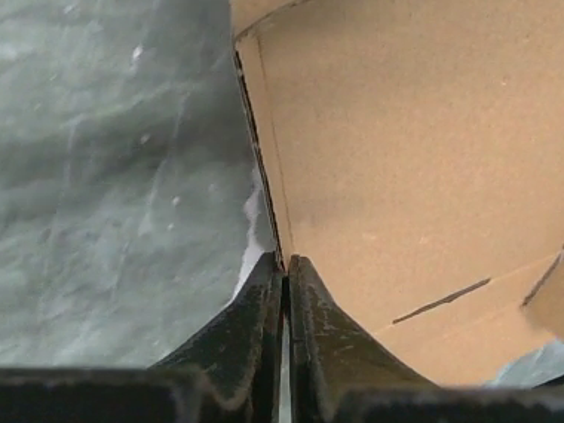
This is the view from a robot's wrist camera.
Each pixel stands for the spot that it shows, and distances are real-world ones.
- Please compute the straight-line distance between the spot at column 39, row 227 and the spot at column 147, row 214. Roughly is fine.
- about 34 millimeters
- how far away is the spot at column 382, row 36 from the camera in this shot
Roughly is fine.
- about 140 millimeters
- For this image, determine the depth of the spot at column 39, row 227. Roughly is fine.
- about 175 millimeters
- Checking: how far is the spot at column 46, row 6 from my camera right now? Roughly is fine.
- about 154 millimeters
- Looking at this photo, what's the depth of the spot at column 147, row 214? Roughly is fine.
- about 193 millimeters
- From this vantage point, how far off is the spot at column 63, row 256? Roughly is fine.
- about 183 millimeters
